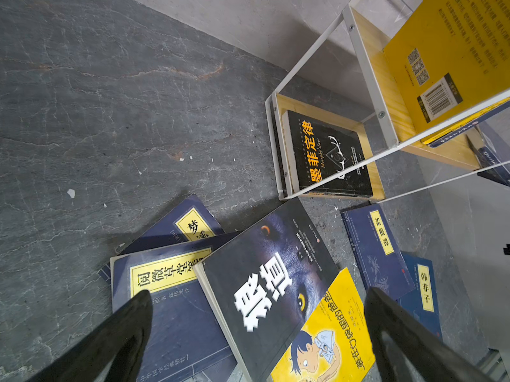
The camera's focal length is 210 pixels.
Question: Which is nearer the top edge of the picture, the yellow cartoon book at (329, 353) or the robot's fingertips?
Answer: the robot's fingertips

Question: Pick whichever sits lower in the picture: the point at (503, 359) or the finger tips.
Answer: the point at (503, 359)

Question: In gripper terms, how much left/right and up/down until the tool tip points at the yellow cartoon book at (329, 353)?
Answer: right: 10.5 cm, down: 26.8 cm

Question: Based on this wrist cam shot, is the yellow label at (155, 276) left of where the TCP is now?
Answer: yes

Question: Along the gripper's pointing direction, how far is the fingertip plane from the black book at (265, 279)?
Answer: 13.7 cm

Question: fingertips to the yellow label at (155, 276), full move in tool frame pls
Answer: left: 11.0 cm, down: 10.0 cm, forward: 10.2 cm

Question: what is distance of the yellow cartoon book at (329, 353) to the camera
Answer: 31.7 cm

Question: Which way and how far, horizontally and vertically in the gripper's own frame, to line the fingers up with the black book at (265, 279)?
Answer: right: 1.0 cm, down: 14.7 cm

